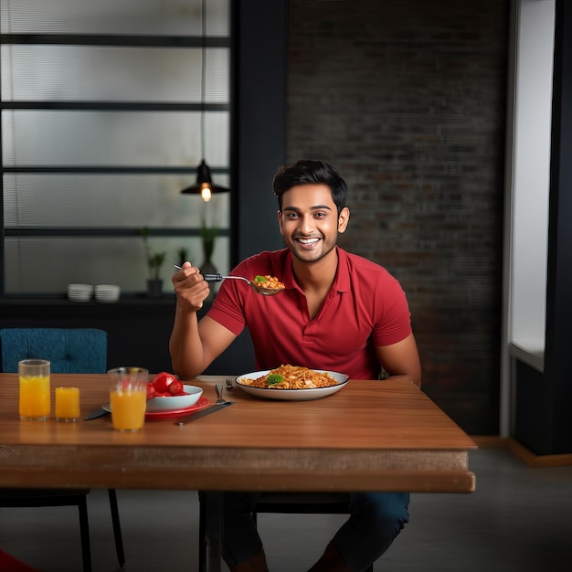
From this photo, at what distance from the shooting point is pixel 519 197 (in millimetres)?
4504

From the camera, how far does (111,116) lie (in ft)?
14.5

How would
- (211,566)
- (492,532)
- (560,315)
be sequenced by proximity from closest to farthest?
1. (211,566)
2. (492,532)
3. (560,315)

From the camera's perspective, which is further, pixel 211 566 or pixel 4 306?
pixel 4 306

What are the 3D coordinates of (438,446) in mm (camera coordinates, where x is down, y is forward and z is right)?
(323, 1558, 306)

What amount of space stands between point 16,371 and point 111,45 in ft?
7.44

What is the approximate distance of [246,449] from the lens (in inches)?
61.3

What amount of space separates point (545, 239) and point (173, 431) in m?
3.42

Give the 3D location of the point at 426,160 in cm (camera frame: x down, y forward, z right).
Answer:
(-76, 466, 84)

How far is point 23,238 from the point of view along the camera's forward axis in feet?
14.5

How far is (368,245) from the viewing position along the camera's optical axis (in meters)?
4.72

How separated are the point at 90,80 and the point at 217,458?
3.34 m

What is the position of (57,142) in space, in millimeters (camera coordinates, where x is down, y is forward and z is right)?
(-820, 4410, -1304)

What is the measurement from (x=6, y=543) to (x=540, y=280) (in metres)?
3.17

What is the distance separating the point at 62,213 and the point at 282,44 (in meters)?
1.56

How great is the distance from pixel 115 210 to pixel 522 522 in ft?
8.89

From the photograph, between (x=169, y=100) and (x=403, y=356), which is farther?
(x=169, y=100)

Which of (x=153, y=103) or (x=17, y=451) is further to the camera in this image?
(x=153, y=103)

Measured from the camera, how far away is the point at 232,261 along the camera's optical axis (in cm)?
434

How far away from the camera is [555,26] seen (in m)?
4.03

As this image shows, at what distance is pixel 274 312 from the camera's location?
2.46 meters

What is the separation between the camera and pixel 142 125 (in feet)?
14.5

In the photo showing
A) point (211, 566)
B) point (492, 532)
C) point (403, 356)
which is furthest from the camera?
point (492, 532)
